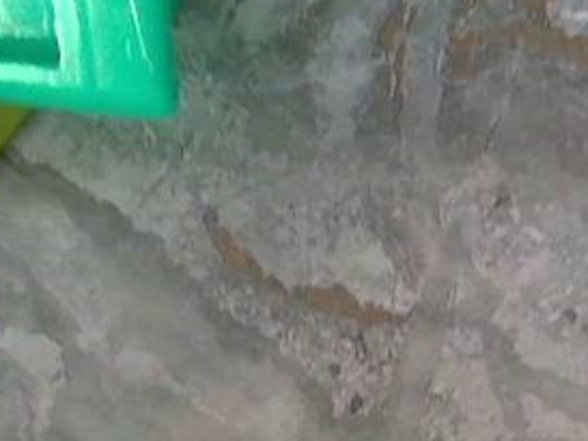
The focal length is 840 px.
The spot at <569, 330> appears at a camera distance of 0.14 meters.
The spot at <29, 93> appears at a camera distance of 0.13 meters.
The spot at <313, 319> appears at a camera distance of 0.15 meters.
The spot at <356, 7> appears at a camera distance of 0.15 meters.
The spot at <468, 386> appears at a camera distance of 0.14 meters.
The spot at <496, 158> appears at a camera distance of 0.15 meters.
